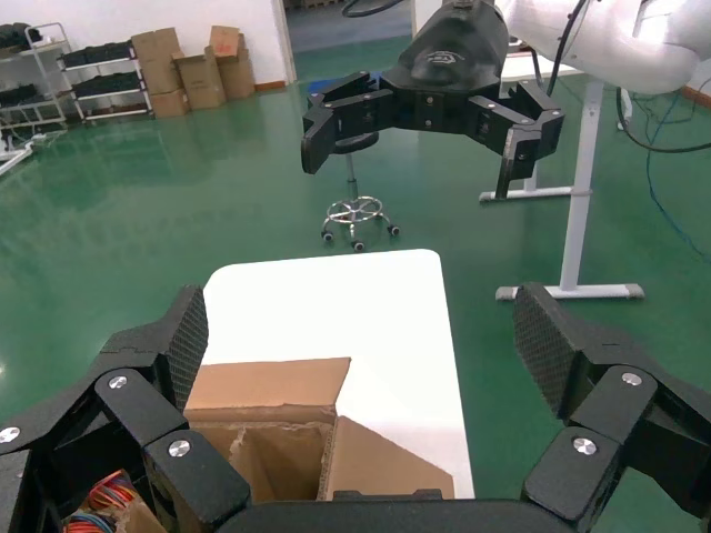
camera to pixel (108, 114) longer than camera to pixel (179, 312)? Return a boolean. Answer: True
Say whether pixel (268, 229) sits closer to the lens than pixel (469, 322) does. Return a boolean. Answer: False
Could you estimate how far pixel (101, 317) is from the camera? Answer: Approx. 8.0 feet
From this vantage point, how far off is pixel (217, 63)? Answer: Approx. 18.3 feet
